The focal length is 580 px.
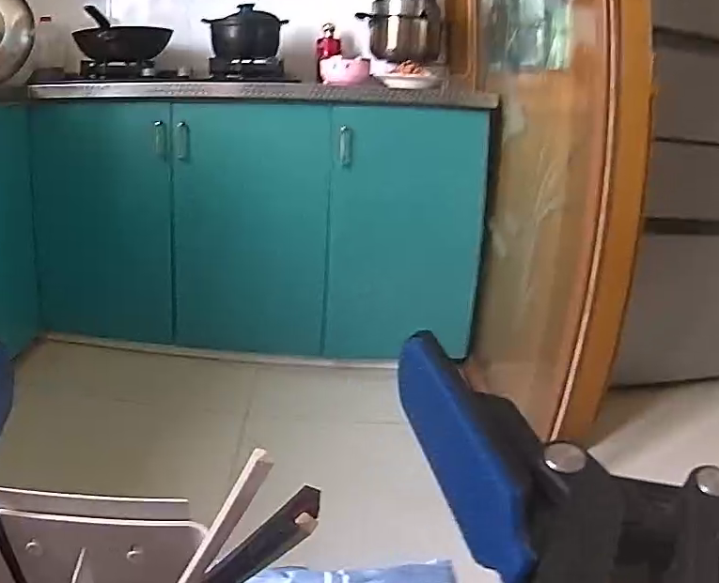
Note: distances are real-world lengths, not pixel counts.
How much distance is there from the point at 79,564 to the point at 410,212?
4.418 feet

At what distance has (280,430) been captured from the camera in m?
1.368

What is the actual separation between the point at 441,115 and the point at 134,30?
90.1 cm

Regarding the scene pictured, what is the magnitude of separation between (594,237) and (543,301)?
0.264m

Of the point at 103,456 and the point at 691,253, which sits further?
the point at 691,253

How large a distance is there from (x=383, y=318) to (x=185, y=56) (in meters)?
1.068

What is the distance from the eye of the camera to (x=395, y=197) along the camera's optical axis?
59.62 inches

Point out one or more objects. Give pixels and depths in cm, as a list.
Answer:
- dark chopstick (7, 547): 25.5 cm

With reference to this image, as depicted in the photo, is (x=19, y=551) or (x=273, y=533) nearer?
(x=273, y=533)

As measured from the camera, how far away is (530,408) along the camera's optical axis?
1.221 meters

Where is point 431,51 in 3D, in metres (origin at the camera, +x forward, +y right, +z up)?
(1.745, 0.259, 0.750)

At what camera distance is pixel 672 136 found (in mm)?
1353

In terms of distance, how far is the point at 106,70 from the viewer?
1.481m

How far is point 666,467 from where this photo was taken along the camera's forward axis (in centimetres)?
127.6

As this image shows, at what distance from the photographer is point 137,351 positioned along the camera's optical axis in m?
1.622

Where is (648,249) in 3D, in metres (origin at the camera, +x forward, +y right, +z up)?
(1.448, 0.802, 0.078)

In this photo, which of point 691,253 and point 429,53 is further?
point 429,53

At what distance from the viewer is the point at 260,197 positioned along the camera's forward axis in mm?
1476
